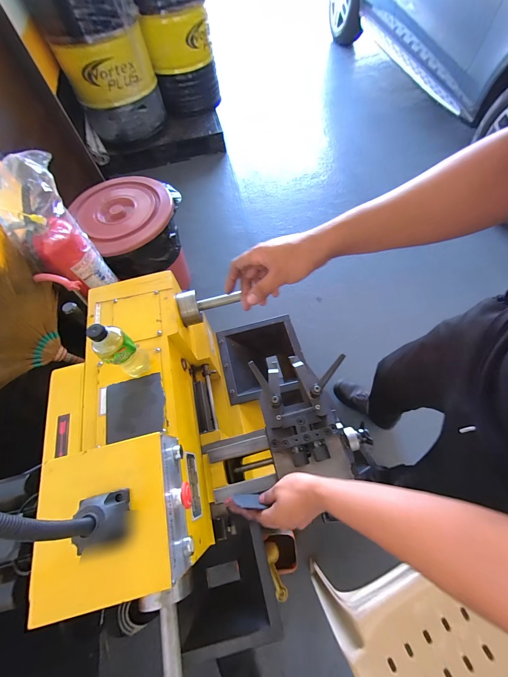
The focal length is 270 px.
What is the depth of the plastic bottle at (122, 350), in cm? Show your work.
Endpoints: (91, 325), (143, 375)
True span: about 13.8 cm
Apparent span = sqrt((143 - 91)^2 + (375 - 325)^2) = 72 px
Distance = focal length * true span / apparent span = 270 * 13.8 / 72 = 51.8 cm
